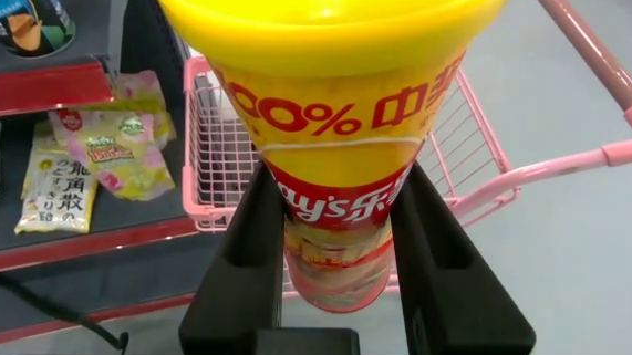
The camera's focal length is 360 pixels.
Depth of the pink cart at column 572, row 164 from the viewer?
Roughly 412 millimetres from the viewpoint.
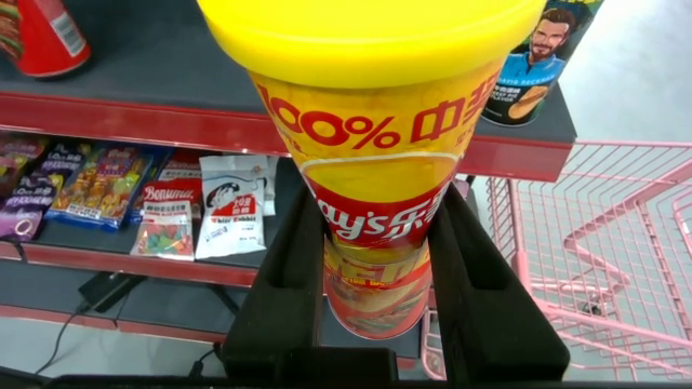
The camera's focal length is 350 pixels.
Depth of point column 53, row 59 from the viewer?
Roughly 337 millimetres from the viewpoint.
